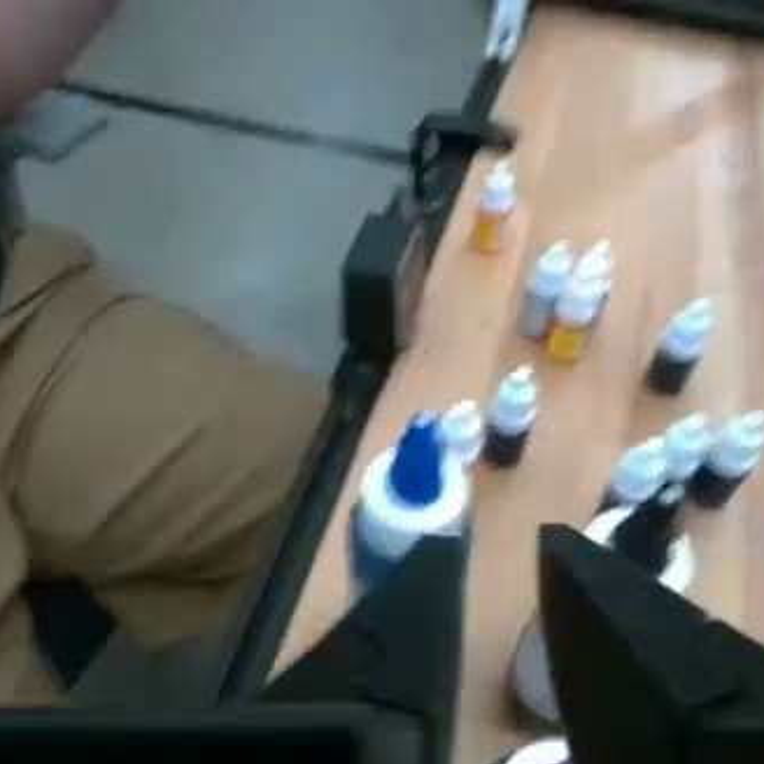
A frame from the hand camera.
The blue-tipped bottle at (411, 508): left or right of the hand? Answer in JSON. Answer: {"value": "left"}
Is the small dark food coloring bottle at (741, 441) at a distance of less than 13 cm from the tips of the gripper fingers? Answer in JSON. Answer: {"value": false}
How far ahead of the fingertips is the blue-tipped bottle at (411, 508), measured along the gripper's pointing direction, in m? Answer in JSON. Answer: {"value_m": 0.072}
